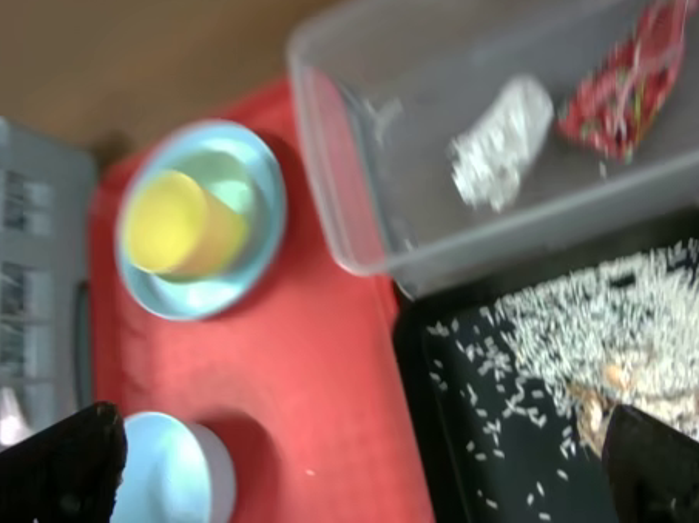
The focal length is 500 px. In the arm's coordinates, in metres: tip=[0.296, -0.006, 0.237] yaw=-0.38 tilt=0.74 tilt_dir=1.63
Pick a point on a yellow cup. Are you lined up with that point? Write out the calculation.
Yellow cup: at (185, 235)
Where the gripper would land if lowered straight down: (507, 381)
Error right in the picture ≈ -0.208 m
Error up in the picture ≈ 0.099 m
Picture right, in the arm's axes = (cos(yaw), sin(yaw)) = (cos(-0.38), sin(-0.38)) = (0.929, -0.371)
Picture up, in the arm's axes = (-sin(yaw), cos(yaw)) = (0.371, 0.929)
Move = error right × picture right + error up × picture up = -0.208 × (0.929, -0.371) + 0.099 × (0.371, 0.929) = (-0.157, 0.169) m
New position = tip + move = (0.296, -0.006) + (-0.157, 0.169) = (0.139, 0.163) m
Distance to move = √((-0.157)² + 0.169²) = 0.231 m
Lined up (within 0.02 m)? 0.231 ≥ 0.02, so no
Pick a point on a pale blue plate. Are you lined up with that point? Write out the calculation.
Pale blue plate: at (216, 151)
Where the gripper would land if lowered straight down: (507, 381)
Error right in the picture ≈ -0.252 m
Error up in the picture ≈ 0.201 m
Picture right, in the arm's axes = (cos(yaw), sin(yaw)) = (cos(-0.38), sin(-0.38)) = (0.929, -0.371)
Picture up, in the arm's axes = (-sin(yaw), cos(yaw)) = (0.371, 0.929)
Move = error right × picture right + error up × picture up = -0.252 × (0.929, -0.371) + 0.201 × (0.371, 0.929) = (-0.160, 0.280) m
New position = tip + move = (0.296, -0.006) + (-0.160, 0.280) = (0.136, 0.274) m
Distance to move = √((-0.160)² + 0.280²) = 0.322 m
Lined up (within 0.02 m)? 0.322 ≥ 0.02, so no
